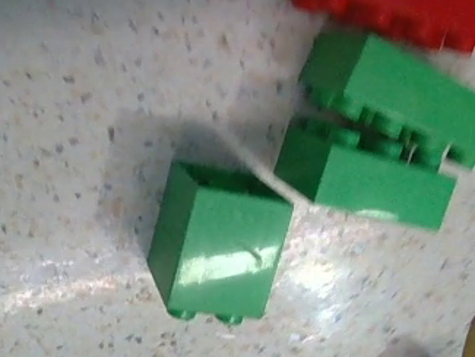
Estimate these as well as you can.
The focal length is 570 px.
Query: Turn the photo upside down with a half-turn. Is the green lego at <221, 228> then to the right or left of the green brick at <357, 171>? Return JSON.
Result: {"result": "right"}
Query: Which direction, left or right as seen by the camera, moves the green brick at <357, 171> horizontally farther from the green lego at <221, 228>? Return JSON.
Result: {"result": "right"}
